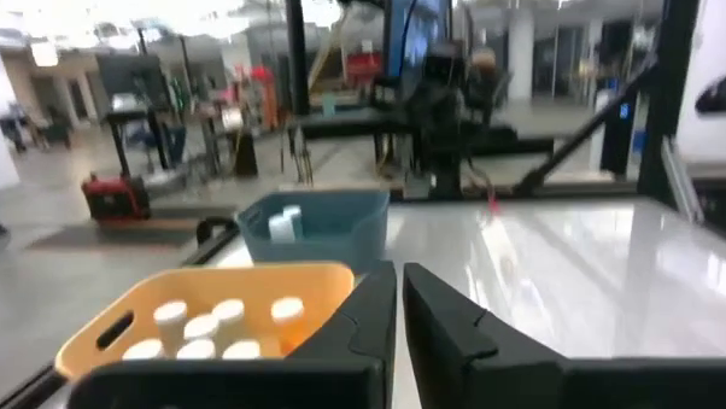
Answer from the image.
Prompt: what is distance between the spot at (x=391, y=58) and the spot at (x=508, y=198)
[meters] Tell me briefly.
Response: The distance separating the spot at (x=391, y=58) and the spot at (x=508, y=198) is roughly 0.41 m.

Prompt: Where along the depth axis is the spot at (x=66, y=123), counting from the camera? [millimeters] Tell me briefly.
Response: The spot at (x=66, y=123) sits 4205 mm from the camera.

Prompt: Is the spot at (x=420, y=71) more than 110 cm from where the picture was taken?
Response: no

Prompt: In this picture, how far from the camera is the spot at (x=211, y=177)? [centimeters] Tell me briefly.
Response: The z-distance from the camera to the spot at (x=211, y=177) is 370 cm.

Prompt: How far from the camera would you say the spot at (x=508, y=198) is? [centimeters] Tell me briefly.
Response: In camera coordinates, the spot at (x=508, y=198) has a depth of 79 cm.

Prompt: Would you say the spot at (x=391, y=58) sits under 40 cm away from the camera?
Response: no

